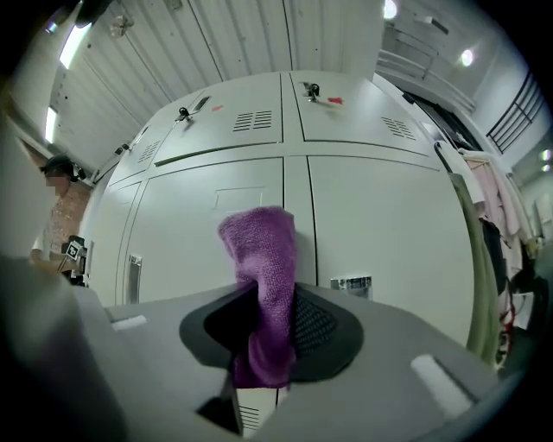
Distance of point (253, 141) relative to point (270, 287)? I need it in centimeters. 19.7
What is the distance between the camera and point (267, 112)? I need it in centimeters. 21.1
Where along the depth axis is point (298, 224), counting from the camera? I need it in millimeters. 134
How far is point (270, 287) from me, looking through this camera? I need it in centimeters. 7.9
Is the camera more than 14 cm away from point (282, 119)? Yes.
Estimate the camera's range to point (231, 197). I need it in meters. 0.154
